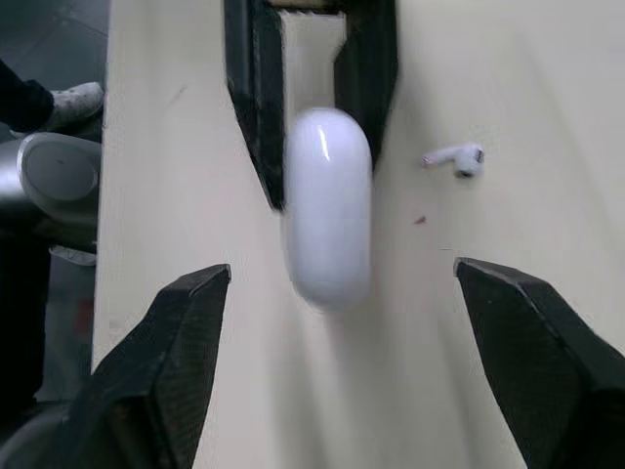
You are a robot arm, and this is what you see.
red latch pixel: Can't see any red latch.
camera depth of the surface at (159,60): 22.6 centimetres.
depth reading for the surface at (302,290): 9.5 centimetres.
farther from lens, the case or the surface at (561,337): The case.
